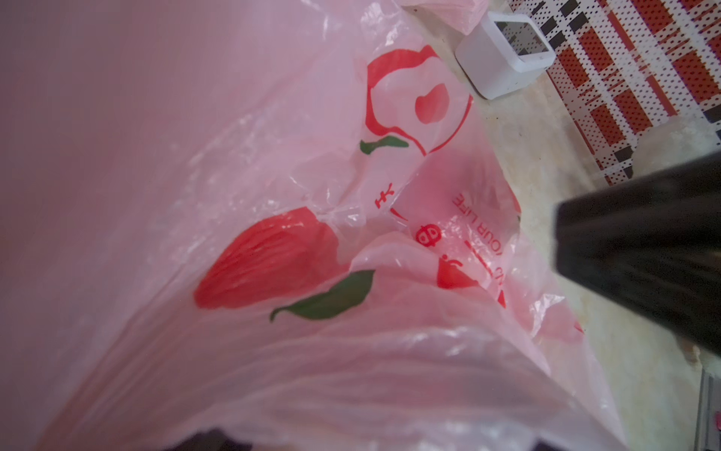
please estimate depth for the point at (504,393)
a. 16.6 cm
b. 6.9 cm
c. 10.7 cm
b
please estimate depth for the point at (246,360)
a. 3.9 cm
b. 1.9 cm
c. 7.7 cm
c
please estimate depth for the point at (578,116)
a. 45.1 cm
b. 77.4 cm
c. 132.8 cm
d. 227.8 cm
a
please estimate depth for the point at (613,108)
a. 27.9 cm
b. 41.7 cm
b
